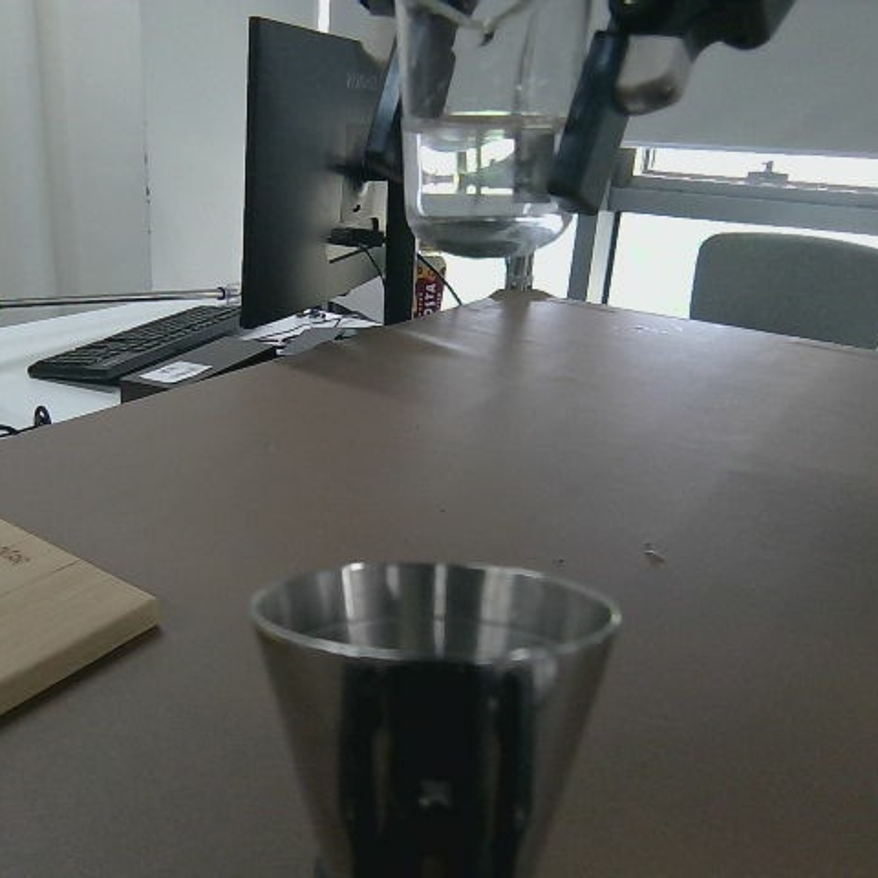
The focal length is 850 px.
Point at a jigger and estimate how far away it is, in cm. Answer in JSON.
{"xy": [432, 685], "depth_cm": 12.6}
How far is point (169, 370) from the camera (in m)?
1.03
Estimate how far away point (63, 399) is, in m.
1.10
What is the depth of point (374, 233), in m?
1.18
